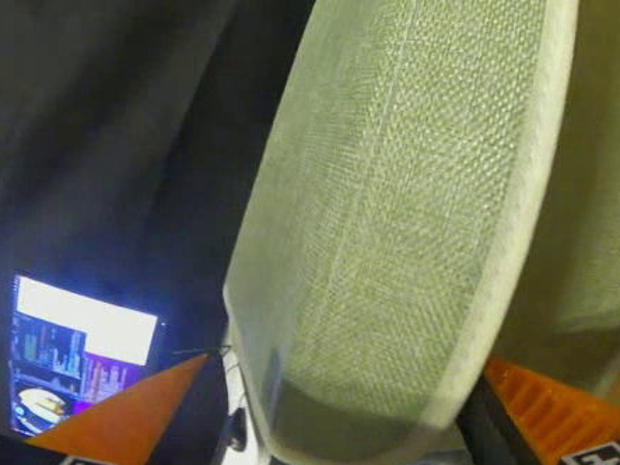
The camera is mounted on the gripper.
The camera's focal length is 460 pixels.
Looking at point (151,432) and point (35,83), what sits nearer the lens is point (151,432).
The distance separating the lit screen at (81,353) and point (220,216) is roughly four hundred ninety-five millimetres.
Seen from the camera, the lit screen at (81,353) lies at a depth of nine hundred twenty-six millimetres.
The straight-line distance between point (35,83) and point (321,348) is one thousand forty-nine millimetres.
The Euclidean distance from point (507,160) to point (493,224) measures seventeen millimetres.
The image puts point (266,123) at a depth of one thousand seven millimetres.
